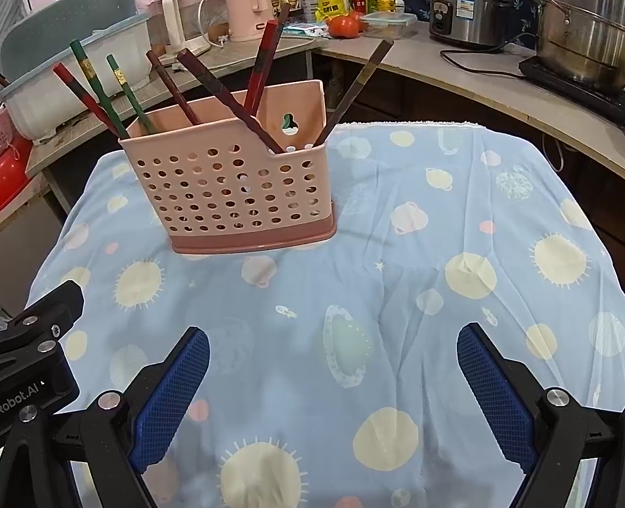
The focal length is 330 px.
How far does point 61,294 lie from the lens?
0.121 m

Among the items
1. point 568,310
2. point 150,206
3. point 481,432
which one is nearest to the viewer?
point 481,432

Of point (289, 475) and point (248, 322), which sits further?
point (248, 322)

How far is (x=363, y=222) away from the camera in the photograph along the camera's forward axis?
346 millimetres

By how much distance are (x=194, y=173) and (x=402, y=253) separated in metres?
0.208

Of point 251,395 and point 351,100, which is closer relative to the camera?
point 351,100

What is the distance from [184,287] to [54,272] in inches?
8.80

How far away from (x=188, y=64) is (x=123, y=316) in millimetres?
255

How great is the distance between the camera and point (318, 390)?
0.779 ft

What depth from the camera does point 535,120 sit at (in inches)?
17.63

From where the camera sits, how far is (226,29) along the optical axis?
2.906ft

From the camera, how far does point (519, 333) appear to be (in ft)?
0.772

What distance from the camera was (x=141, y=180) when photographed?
283 millimetres

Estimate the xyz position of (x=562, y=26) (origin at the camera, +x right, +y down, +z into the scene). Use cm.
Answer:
(51.1, -47.1, 41.2)

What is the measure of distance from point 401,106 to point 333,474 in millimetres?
876

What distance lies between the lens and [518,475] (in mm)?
163

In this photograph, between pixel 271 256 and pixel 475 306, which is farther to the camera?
pixel 271 256

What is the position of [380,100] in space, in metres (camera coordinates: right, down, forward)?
(0.195, -0.448, 0.877)

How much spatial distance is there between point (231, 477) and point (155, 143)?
26.9 centimetres

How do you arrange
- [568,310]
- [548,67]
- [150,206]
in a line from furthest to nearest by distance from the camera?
[548,67], [150,206], [568,310]

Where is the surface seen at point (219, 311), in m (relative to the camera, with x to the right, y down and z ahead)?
(-0.087, 0.054, 0.295)

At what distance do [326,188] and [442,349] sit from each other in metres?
0.174

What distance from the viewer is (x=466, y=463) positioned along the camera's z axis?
18.0cm
